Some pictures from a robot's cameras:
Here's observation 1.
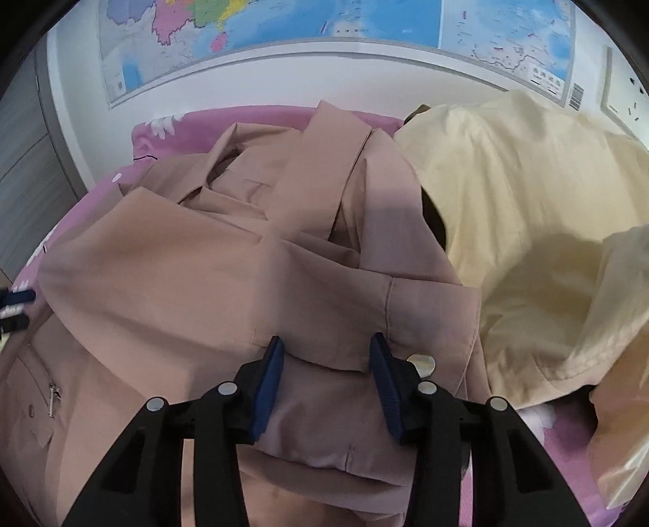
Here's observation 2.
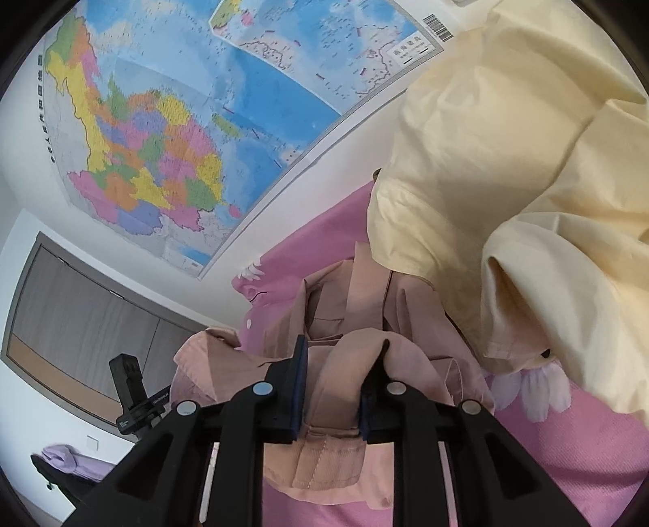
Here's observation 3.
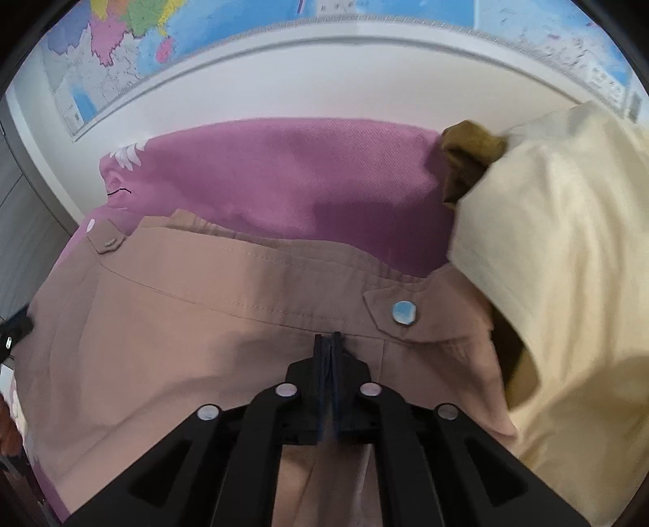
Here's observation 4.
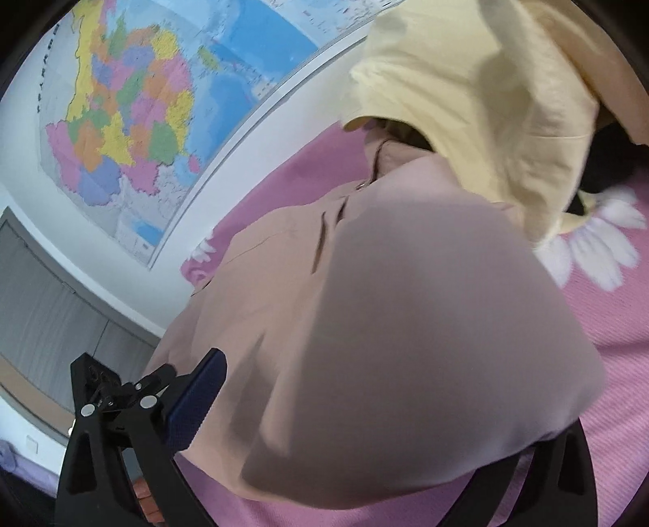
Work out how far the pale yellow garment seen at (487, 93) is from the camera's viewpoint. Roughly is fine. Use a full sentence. The pale yellow garment seen at (487, 93) is at a depth of 9cm.
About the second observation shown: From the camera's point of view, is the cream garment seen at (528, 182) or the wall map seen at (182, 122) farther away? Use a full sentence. Checking the wall map seen at (182, 122) against the cream garment seen at (528, 182), the farther from the camera turns out to be the wall map.
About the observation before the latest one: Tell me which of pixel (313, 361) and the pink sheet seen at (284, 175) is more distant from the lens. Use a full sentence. Given pixel (313, 361) and the pink sheet seen at (284, 175), the farther one from the lens is the pink sheet seen at (284, 175).
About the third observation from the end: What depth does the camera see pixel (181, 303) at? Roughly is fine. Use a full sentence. Pixel (181, 303) appears at a camera distance of 130cm.
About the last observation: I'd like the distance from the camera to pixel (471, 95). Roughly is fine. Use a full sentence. The photo places pixel (471, 95) at a depth of 10cm.
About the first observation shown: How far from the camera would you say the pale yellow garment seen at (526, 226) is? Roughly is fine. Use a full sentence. Measured from the camera, the pale yellow garment seen at (526, 226) is 10cm away.
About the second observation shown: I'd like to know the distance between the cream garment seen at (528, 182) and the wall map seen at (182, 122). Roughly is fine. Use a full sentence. The cream garment seen at (528, 182) and the wall map seen at (182, 122) are 38cm apart.
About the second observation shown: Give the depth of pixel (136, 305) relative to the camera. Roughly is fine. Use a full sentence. Seen from the camera, pixel (136, 305) lies at a depth of 117cm.
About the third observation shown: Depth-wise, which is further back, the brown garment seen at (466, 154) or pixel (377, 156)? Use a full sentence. Given the brown garment seen at (466, 154) and pixel (377, 156), the farther one from the lens is pixel (377, 156).
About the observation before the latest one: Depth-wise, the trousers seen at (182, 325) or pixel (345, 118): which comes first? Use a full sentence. Between the trousers seen at (182, 325) and pixel (345, 118), the lens is nearest to the trousers seen at (182, 325).
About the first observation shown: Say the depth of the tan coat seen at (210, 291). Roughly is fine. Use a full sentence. The photo places the tan coat seen at (210, 291) at a depth of 13cm.
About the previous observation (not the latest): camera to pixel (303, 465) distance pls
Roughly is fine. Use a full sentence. The distance from the camera to pixel (303, 465) is 8cm.
